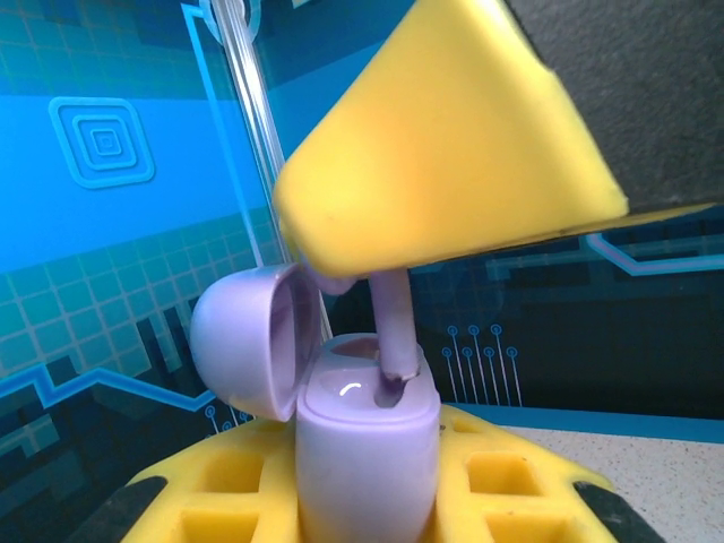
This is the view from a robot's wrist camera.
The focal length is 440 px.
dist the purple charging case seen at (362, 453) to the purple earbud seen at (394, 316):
22 millimetres
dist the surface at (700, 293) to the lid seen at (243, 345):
648 millimetres
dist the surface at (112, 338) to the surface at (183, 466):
567 millimetres
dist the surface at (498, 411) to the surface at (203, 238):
549 millimetres
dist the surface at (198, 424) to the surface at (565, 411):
552 millimetres
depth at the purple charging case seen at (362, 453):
66 millimetres
